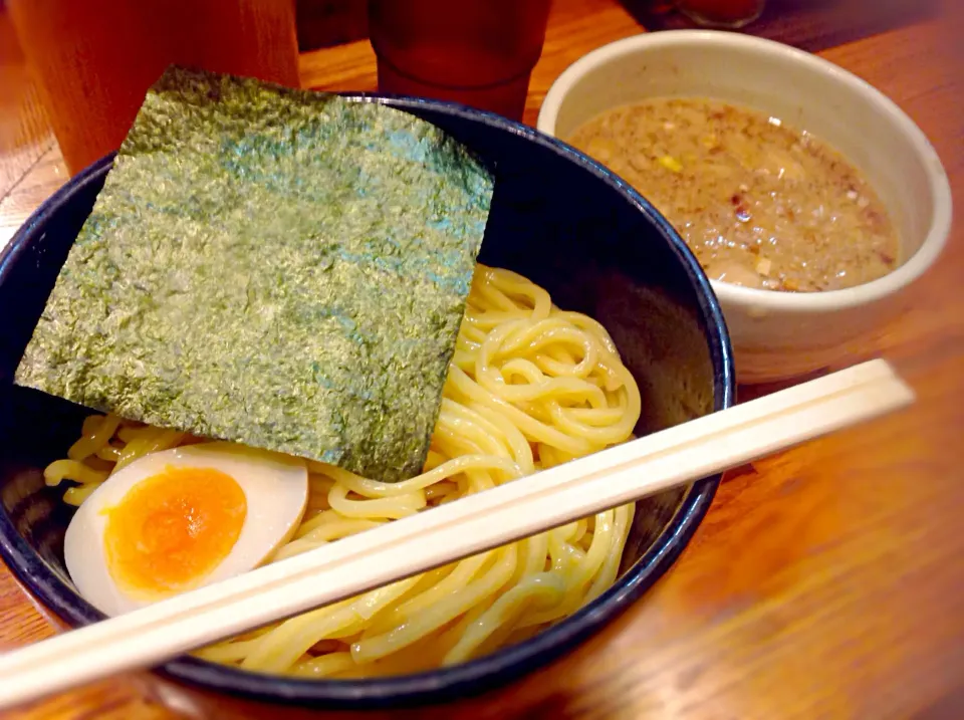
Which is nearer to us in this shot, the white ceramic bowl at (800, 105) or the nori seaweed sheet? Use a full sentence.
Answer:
Depth-wise, of the white ceramic bowl at (800, 105) and the nori seaweed sheet, the nearer is the nori seaweed sheet.
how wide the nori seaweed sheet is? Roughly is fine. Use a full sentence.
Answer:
Measured across, the nori seaweed sheet comes to 10 cm.
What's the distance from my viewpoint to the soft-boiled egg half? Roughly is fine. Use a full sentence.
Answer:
From the viewpoint of this photo, the soft-boiled egg half is 25 cm away.
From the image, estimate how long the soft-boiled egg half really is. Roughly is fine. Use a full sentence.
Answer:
From one end to the other, the soft-boiled egg half is roughly 6 cm.
